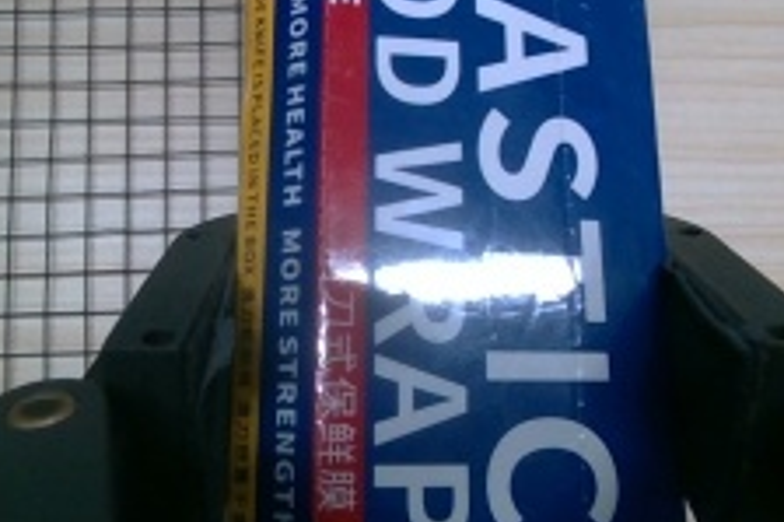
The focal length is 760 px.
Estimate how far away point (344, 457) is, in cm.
8.0
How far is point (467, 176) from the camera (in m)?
0.09
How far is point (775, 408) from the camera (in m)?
0.07
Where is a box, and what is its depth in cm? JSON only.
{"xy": [453, 495], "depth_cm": 8.0}
